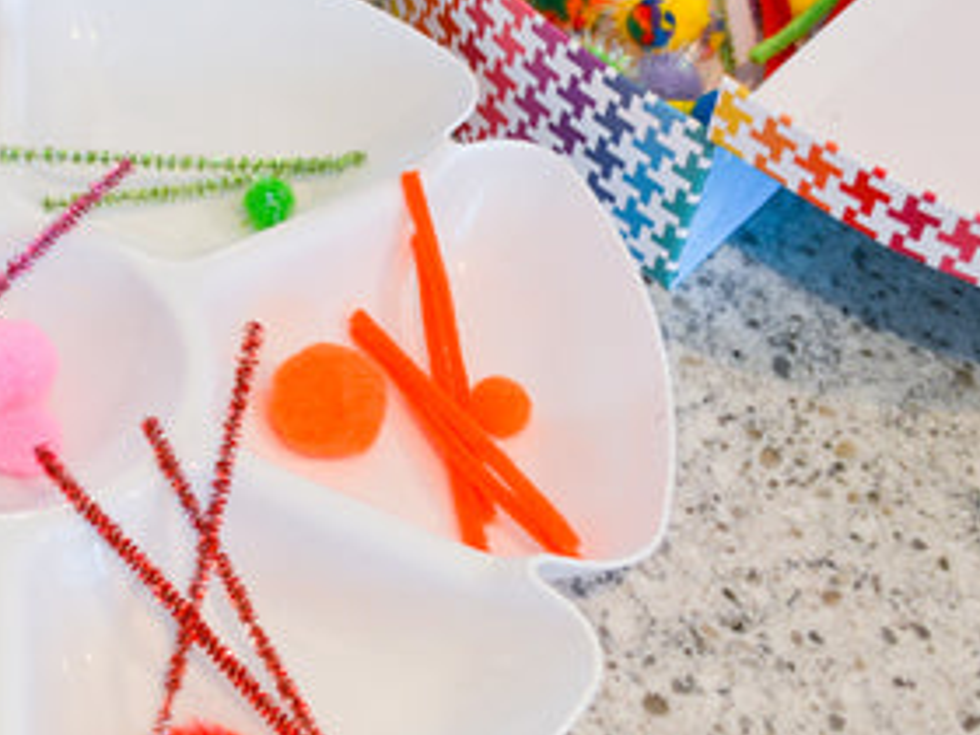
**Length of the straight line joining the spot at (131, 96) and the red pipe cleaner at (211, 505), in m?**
Around 0.143 meters, point to point.

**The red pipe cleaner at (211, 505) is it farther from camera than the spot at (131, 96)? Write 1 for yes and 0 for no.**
0

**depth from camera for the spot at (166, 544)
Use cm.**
57.0 centimeters.

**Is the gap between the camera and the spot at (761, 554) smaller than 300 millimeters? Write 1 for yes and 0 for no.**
0

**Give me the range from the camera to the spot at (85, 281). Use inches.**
Depth: 24.4 inches.

